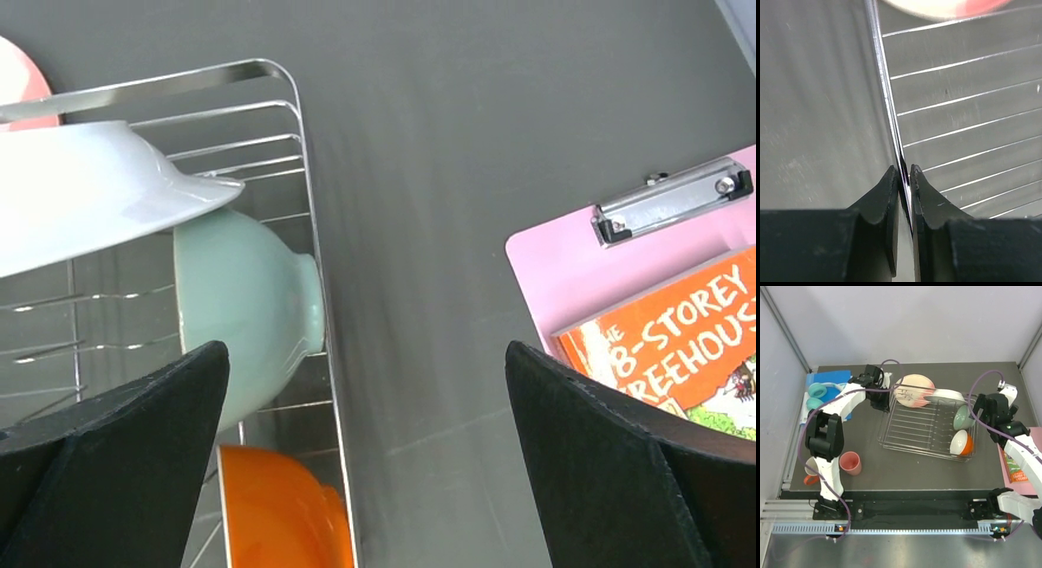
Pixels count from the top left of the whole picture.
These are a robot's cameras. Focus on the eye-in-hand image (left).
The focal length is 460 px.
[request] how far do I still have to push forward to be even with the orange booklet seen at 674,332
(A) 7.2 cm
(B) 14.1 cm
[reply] (A) 7.2 cm
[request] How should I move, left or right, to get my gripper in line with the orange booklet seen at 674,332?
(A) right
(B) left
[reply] (A) right
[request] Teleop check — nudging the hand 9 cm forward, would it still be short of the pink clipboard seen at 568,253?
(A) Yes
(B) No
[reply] (A) Yes
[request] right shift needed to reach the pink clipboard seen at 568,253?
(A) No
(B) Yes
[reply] (B) Yes
